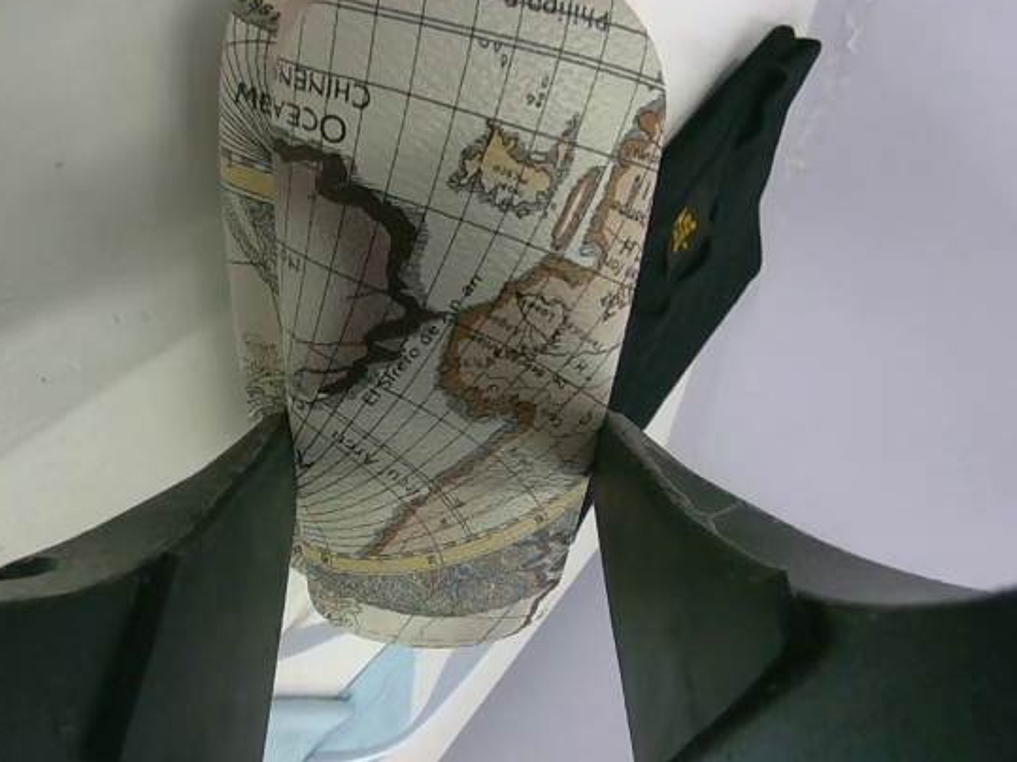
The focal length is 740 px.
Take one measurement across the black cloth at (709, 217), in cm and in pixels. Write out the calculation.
Real size ≈ 22.8 cm
Edge pixels: (656, 412), (755, 50)
Size in the image = √((755 − 656)² + (412 − 50)²) = 375 px
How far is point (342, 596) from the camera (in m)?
0.153
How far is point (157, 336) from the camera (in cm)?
15.7
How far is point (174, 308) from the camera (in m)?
0.157
